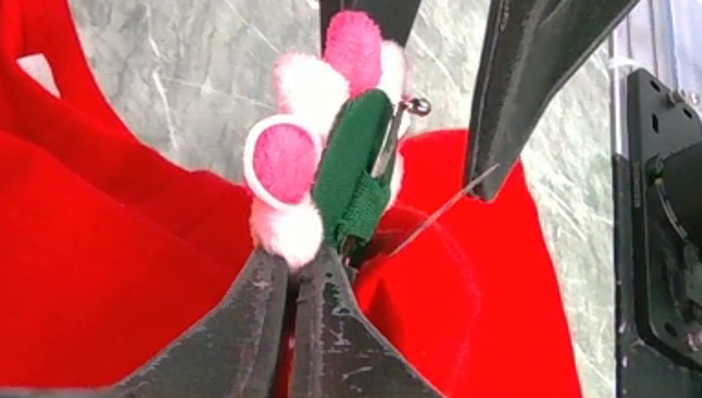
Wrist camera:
Query: How far off is the surface at (318, 114) from whoever took this picture? In cm, please. Number only.
Result: 14.0
Query: Between the surface at (332, 85) and the surface at (147, 387), what's closest to the camera?
Result: surface at (147, 387)
Query: What's the depth of the surface at (10, 87) in this frame? In cm, please. Number only.
Result: 24.4
Query: For this photo, is the surface at (206, 373) or the surface at (618, 171) closer to the camera?
Result: surface at (206, 373)
